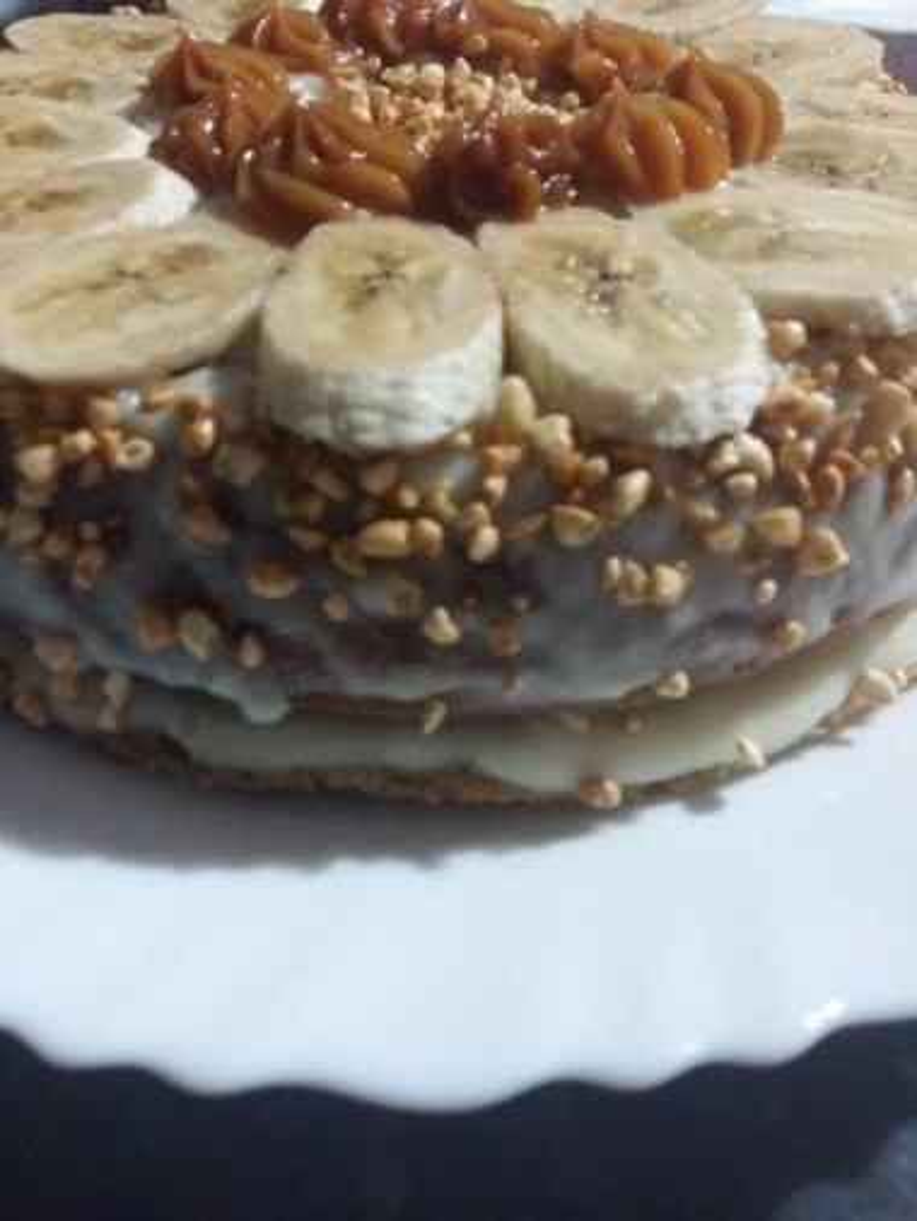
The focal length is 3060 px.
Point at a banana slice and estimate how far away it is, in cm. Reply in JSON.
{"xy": [628, 329], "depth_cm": 39.4}
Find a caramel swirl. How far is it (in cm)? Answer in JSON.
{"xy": [329, 172], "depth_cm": 42.2}
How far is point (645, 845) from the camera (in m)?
0.402
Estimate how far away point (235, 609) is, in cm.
39.6
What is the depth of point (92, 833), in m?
0.404
